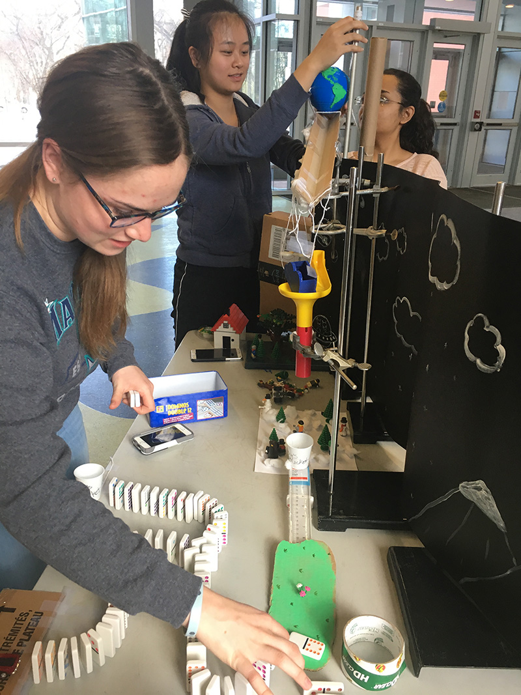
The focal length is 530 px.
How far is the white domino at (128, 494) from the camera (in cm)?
96.0
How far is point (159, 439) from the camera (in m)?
1.15
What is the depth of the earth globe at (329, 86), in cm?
108.8
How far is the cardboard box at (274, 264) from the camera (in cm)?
165.0
